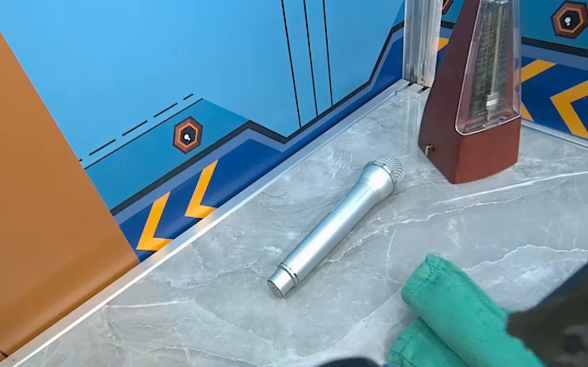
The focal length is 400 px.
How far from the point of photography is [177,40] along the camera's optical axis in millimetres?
488

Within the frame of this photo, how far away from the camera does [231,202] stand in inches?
24.10

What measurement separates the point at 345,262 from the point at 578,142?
357 mm

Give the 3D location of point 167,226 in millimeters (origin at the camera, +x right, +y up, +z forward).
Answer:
(-186, -59, 571)

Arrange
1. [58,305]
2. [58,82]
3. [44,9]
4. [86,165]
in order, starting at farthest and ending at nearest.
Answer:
[58,305], [86,165], [58,82], [44,9]

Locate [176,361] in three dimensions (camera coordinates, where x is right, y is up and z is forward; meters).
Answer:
(-0.132, -0.185, 0.417)

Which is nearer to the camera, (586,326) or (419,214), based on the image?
(586,326)

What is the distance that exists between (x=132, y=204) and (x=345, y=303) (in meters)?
0.301

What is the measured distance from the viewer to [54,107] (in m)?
0.418

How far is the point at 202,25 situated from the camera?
50.3cm

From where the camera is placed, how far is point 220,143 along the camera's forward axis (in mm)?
583

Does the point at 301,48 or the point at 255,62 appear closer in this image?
the point at 255,62

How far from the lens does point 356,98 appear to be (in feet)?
2.459

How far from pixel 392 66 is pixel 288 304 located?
1.628 ft

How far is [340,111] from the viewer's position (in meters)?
0.732

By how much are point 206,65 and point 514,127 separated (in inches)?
15.37

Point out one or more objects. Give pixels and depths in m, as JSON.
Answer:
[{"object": "metronome", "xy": [475, 89], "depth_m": 0.510}, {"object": "microphone", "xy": [339, 223], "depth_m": 0.496}]

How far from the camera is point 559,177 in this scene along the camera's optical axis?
0.538 meters
